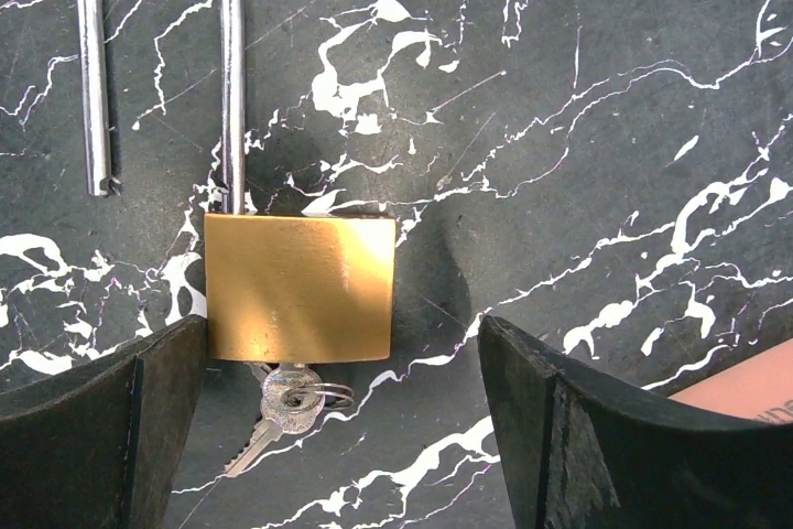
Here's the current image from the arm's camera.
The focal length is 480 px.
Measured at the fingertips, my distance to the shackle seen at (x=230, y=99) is 7.5 cm.
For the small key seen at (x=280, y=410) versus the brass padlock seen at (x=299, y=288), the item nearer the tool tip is the brass padlock.
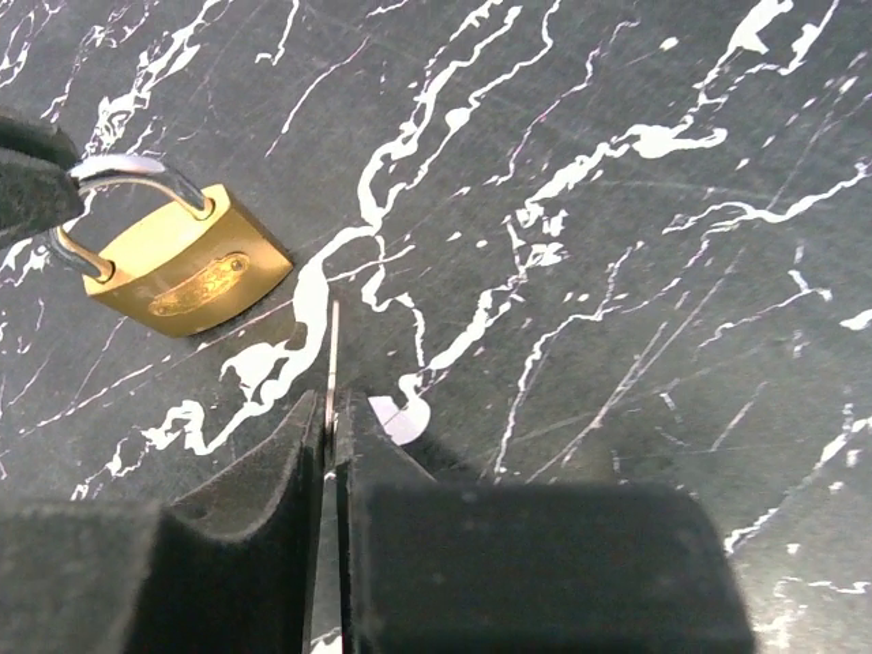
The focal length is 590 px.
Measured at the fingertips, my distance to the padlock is 5.6 cm.
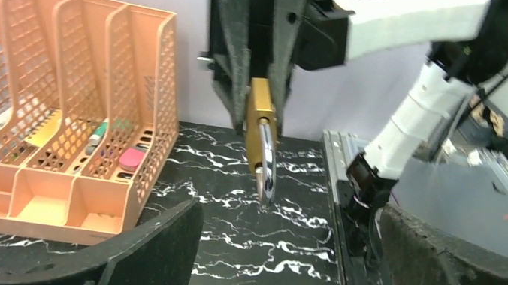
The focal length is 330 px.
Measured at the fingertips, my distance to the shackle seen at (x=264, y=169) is 3.8 cm.
